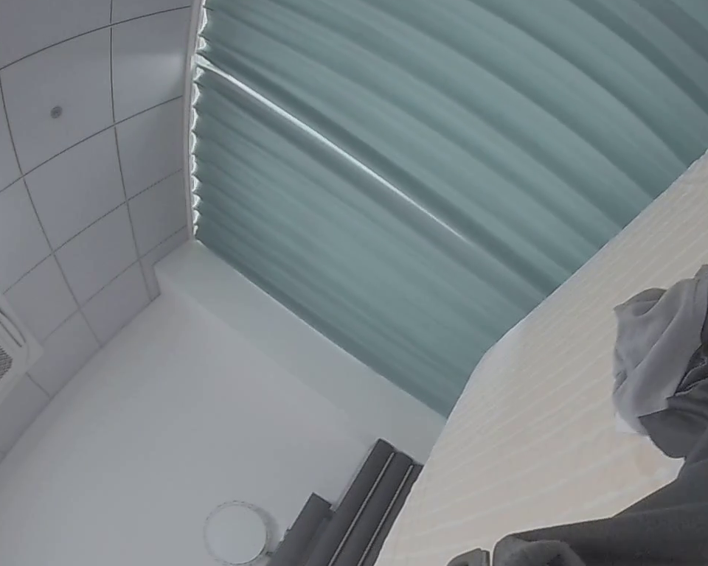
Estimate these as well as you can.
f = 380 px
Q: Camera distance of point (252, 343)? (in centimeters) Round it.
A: The camera is 317 cm from point (252, 343).
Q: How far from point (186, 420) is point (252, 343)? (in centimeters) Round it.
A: 83 cm
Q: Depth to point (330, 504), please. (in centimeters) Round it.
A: Roughly 252 cm.
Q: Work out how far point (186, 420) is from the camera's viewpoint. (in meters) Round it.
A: 3.02 m from the camera.
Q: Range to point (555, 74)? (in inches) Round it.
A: I'd say 51 in.
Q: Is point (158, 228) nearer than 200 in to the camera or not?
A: Yes.
